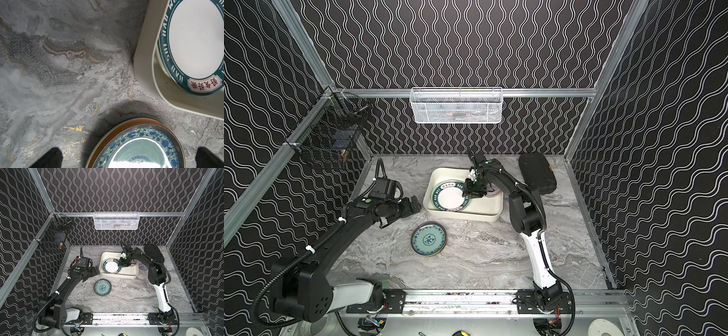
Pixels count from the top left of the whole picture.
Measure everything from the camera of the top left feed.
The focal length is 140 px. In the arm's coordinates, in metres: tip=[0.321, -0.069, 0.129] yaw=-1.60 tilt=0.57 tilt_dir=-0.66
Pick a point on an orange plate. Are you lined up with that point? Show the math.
Orange plate: at (127, 121)
Going straight down, the gripper lands at: (99, 111)
Offset right in the image: about 0.035 m
Offset up in the image: about -0.013 m
Image right, in the arm's axes = (cos(yaw), sin(yaw)) = (cos(-1.60), sin(-1.60)) = (-0.029, -1.000)
Image up, in the arm's axes = (-sin(yaw), cos(yaw)) = (1.000, -0.029)
Move = offset right * image right + offset up * image up = 0.035 * (-0.029, -1.000) + (-0.013) * (1.000, -0.029) = (-0.014, -0.035) m
Goal = tip + move = (0.321, -0.069) + (-0.014, -0.035) = (0.307, -0.104) m
Distance to move = sqrt((-0.014)^2 + (-0.035)^2) = 0.038 m
Lined up (within 0.02 m)? 0.038 >= 0.02, so no
